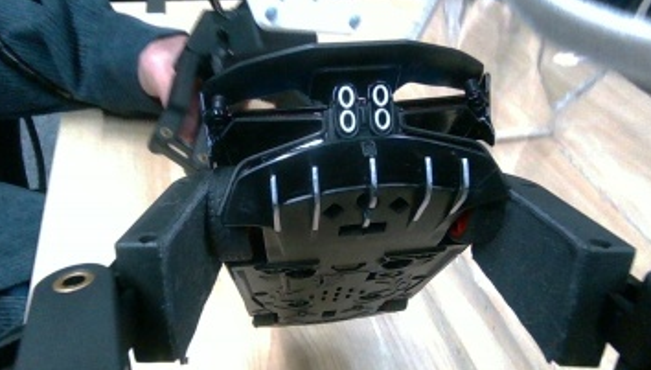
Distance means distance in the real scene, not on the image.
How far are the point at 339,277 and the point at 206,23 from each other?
0.537ft

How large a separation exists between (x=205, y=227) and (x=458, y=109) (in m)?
0.060

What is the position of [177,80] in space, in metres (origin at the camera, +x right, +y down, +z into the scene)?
(-0.079, -0.056, 0.209)

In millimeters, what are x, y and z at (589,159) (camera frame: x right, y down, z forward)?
(234, -23, 361)

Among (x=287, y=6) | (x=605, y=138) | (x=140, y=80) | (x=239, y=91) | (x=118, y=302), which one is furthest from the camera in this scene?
(x=605, y=138)

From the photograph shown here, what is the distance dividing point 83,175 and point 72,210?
0.104ft

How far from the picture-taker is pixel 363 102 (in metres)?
0.075

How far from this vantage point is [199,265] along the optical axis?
0.082 meters

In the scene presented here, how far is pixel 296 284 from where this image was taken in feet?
0.366

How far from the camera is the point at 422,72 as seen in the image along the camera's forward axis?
3.30 inches

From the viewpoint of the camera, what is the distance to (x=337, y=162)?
7.4cm

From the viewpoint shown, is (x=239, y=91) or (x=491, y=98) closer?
(x=239, y=91)

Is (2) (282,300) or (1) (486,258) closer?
(1) (486,258)

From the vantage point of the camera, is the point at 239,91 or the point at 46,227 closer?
the point at 239,91

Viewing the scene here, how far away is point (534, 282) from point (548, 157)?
1.044 feet

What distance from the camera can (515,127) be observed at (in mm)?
382

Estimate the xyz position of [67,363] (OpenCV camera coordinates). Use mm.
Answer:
(-32, 22, 49)

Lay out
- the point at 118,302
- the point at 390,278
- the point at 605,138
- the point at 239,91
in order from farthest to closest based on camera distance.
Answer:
1. the point at 605,138
2. the point at 390,278
3. the point at 239,91
4. the point at 118,302

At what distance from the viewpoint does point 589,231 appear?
0.074 m

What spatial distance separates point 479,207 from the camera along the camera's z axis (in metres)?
0.088

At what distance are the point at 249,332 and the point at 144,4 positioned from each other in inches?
16.81

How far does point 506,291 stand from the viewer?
0.299 feet

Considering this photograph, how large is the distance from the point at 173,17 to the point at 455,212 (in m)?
0.464
